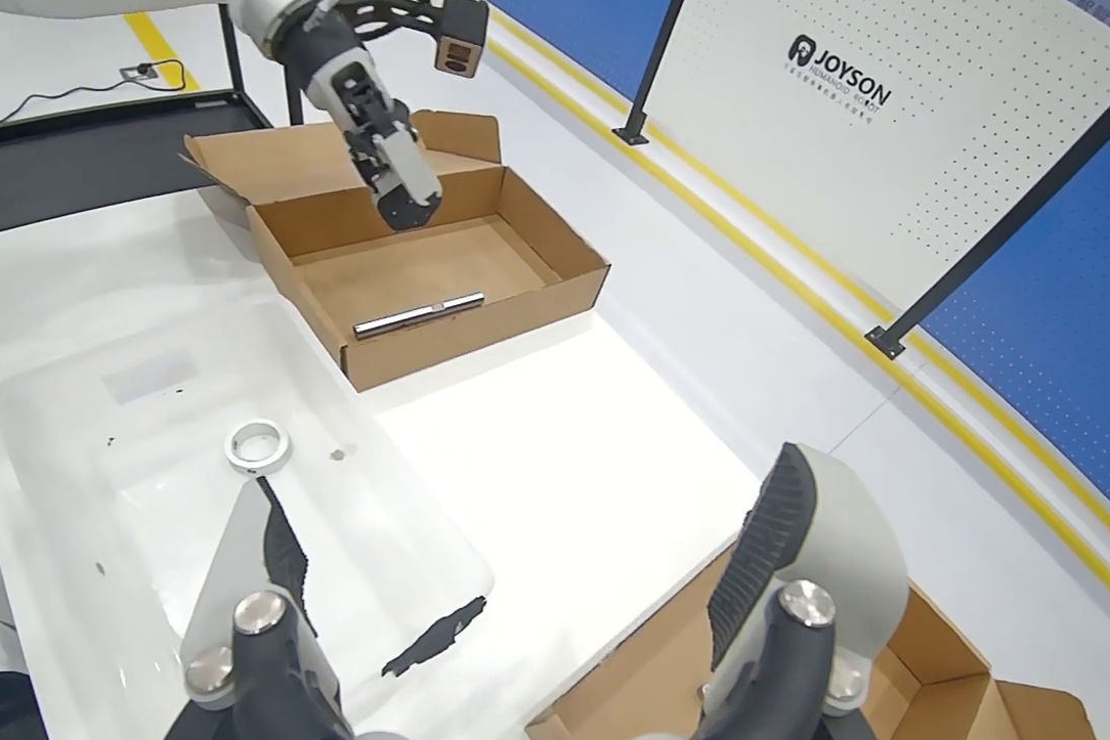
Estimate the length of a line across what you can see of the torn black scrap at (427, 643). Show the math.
True size ≈ 6.5 cm
Endpoints: (383, 676), (485, 603)
Apparent size = √((485 − 383)² + (676 − 603)²) = 125 px
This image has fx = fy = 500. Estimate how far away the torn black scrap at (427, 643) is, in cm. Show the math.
Depth = focal length × true size ÷ apparent size = 500 × 6.5 ÷ 125 = 26.0 cm
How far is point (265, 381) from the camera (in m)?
0.434
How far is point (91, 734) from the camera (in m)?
0.277
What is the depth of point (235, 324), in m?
0.388
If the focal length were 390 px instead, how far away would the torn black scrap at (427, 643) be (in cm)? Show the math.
Depth = focal length × true size ÷ apparent size = 390 × 6.5 ÷ 125 = 20.3 cm
